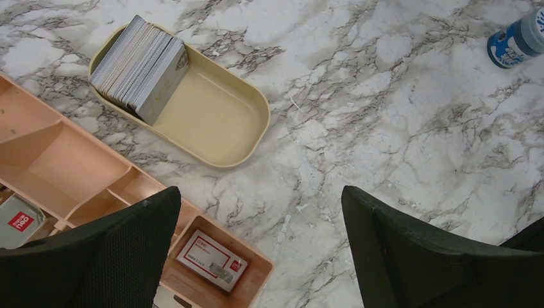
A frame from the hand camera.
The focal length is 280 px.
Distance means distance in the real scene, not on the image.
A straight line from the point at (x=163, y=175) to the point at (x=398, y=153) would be 31.1 centimetres long.
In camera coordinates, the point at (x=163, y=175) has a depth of 31.7 centimetres.
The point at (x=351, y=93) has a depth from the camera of 38.9 centimetres.
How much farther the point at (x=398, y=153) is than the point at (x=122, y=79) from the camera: 12.5 centimetres.
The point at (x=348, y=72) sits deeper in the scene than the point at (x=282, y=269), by 6.0 centimetres.
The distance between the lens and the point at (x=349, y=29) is 40.4 centimetres.
